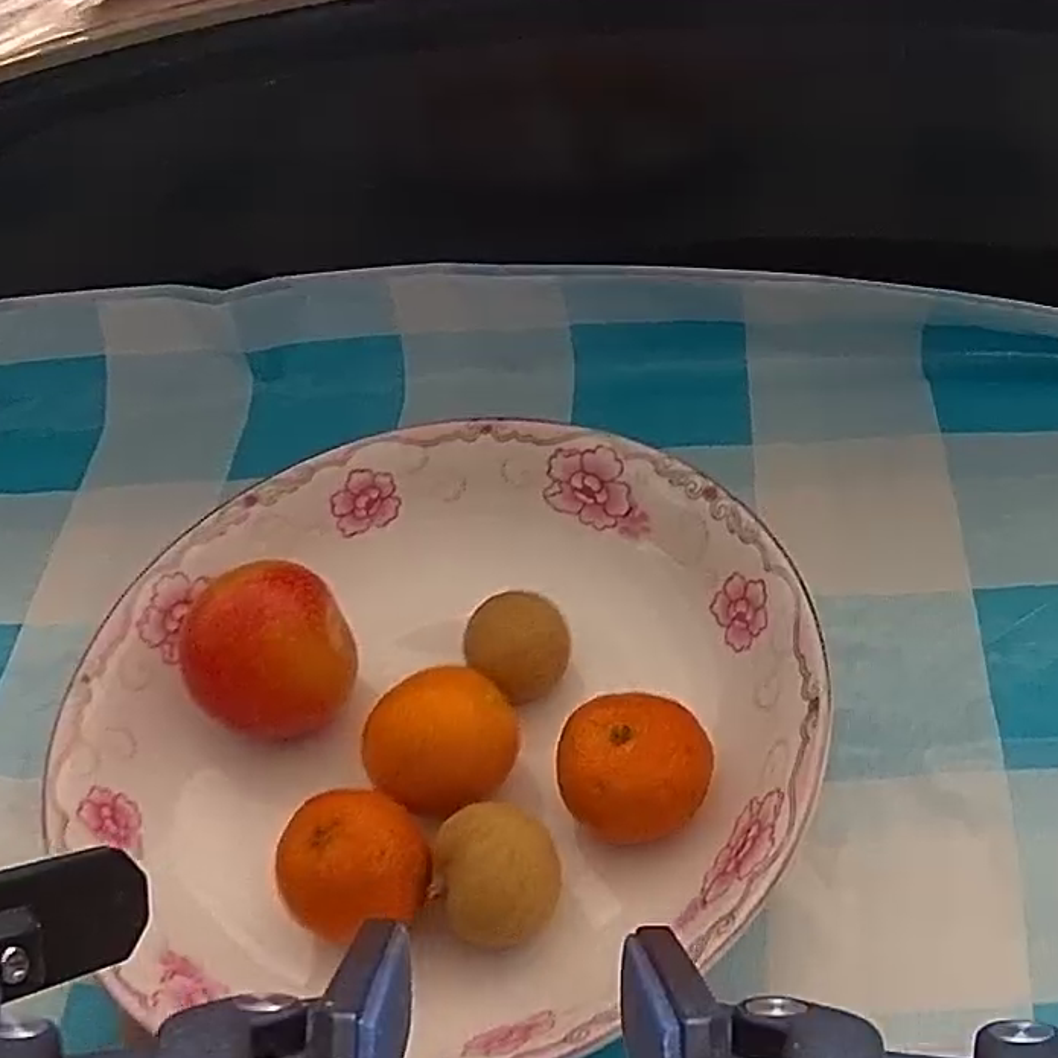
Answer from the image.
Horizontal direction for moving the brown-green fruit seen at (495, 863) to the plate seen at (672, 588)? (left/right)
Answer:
Right.
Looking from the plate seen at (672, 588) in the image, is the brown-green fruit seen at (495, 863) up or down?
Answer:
Down.
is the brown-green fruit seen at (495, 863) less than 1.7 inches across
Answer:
Yes.
